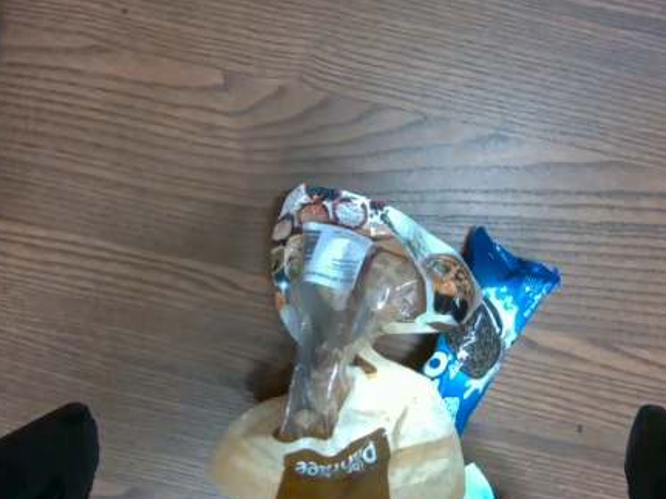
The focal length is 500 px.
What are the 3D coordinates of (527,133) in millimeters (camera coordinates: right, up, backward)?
(126, 75, -319)

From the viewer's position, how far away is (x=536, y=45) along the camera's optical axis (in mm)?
316

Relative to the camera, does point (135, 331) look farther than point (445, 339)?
Yes

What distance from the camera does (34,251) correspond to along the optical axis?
33.3cm

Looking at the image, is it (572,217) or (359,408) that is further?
(572,217)

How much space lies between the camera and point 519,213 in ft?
1.06

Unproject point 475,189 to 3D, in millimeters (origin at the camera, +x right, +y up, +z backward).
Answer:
(92, 39, -322)

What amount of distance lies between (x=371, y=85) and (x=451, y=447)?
8.86 inches

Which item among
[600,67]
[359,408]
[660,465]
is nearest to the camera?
[660,465]

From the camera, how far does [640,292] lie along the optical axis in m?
0.32

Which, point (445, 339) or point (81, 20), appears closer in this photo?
point (445, 339)

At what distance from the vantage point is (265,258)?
329mm

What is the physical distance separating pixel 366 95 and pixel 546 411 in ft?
0.79

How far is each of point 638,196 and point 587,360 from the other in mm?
114

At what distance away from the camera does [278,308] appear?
30.7cm

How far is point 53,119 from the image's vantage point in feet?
1.07

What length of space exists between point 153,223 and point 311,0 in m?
0.17

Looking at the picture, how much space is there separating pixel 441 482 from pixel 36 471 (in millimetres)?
240

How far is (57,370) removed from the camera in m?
0.34

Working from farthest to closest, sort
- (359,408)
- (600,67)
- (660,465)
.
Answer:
(600,67)
(359,408)
(660,465)

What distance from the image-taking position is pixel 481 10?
0.32 metres

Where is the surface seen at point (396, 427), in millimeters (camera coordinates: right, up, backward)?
(38, -105, -295)

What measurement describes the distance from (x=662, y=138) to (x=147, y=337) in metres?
0.36
